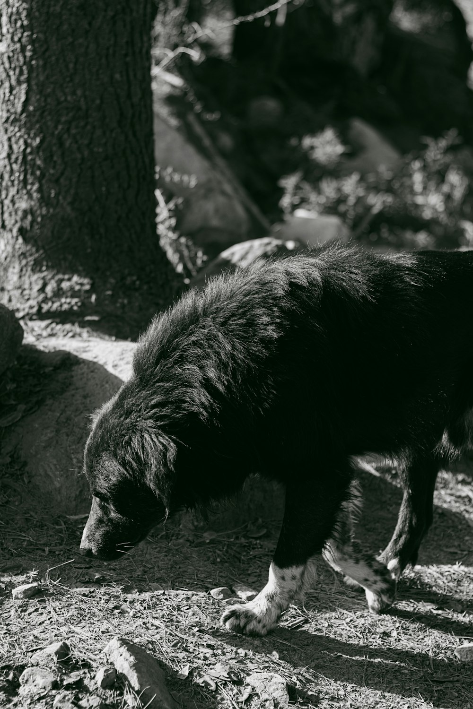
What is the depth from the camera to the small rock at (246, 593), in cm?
358.8
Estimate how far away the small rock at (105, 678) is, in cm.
263.5
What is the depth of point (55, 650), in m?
2.734
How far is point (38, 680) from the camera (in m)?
2.623
